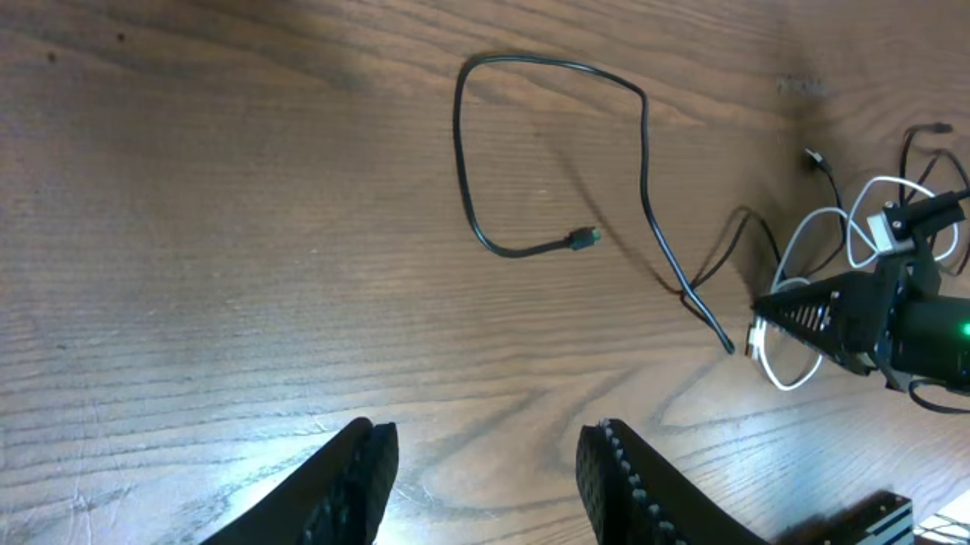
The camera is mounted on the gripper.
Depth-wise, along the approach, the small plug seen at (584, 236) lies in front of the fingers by 23.5 cm.
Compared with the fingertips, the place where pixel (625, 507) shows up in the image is lower.
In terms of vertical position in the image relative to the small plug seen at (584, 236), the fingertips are further down.
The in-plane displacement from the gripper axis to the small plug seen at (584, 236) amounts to 6.4 cm to the right and 5.0 cm down.
